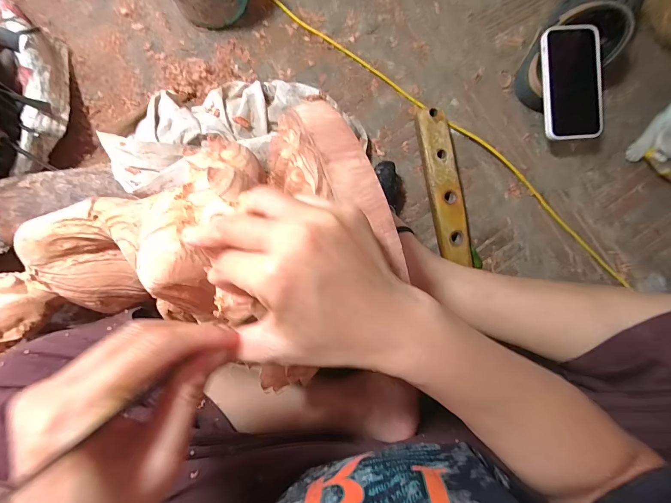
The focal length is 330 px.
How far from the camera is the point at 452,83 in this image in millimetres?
506

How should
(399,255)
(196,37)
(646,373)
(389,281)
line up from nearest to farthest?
(389,281)
(399,255)
(646,373)
(196,37)

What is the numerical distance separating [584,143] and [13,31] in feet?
2.503

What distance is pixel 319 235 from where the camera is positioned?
15.8cm

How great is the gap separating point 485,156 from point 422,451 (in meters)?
0.404

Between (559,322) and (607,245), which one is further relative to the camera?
(607,245)

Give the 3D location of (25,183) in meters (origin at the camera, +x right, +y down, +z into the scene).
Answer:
(-0.324, -0.072, 0.346)

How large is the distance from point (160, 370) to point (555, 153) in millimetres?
580

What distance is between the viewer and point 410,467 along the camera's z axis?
0.249m

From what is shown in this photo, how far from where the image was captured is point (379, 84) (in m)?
0.494

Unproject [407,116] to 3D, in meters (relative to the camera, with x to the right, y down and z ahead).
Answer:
(0.108, -0.201, 0.491)

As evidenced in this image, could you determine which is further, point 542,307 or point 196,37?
point 196,37

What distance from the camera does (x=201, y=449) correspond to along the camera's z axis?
0.941ft

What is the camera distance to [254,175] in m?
0.260

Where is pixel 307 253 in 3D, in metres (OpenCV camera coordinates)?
(-0.013, 0.001, 0.154)

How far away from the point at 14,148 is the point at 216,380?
0.350m

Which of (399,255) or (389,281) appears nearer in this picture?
(389,281)

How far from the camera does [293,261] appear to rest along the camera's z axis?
151 millimetres

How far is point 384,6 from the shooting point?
50.4cm

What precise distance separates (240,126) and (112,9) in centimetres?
29.2

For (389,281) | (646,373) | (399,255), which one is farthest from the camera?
(646,373)

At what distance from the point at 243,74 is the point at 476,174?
1.219 feet

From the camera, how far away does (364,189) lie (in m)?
0.215
